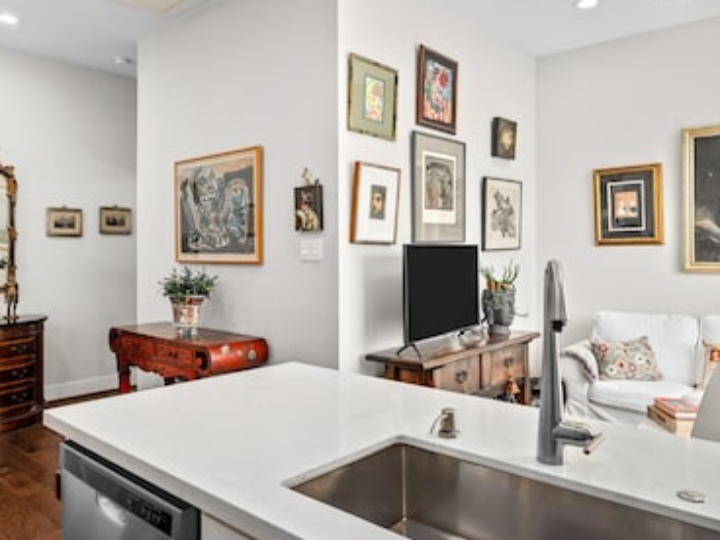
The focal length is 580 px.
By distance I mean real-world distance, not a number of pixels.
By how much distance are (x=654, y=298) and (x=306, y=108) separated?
9.63 feet

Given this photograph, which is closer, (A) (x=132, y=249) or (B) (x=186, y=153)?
(B) (x=186, y=153)

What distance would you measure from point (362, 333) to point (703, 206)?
267 centimetres

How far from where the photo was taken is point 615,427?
136cm

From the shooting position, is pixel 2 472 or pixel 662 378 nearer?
pixel 2 472

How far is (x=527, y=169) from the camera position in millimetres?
4706

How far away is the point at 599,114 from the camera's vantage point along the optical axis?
14.8 feet

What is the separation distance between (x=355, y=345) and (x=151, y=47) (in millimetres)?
2615

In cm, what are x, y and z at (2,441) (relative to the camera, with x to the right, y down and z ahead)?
(-236, 113, 383)

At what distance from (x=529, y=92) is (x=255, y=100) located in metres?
2.49

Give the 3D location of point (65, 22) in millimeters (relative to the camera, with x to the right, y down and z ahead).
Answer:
(-2011, -1692, 3869)

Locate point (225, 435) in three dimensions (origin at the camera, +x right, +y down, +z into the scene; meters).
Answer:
(-0.30, 0.37, 1.32)

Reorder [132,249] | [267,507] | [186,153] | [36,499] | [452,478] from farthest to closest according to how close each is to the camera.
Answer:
[132,249]
[186,153]
[36,499]
[452,478]
[267,507]

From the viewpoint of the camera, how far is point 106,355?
511 cm

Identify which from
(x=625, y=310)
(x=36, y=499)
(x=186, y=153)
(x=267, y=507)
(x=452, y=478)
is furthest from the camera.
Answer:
(x=625, y=310)

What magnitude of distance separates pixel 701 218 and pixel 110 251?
4745 mm

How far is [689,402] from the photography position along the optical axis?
331cm

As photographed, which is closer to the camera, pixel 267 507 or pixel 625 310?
pixel 267 507

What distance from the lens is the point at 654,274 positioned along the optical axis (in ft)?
14.0

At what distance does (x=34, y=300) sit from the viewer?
4649mm

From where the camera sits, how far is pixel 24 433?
3993 millimetres

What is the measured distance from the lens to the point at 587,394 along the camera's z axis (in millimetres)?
3761

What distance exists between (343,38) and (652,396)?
274 centimetres
